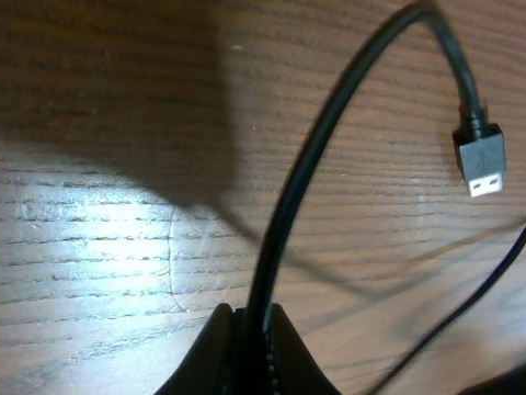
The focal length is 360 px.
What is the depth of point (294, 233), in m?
0.13
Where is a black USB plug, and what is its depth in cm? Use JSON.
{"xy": [478, 137], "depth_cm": 13.2}
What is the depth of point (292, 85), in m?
0.10
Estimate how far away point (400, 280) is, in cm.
17.9
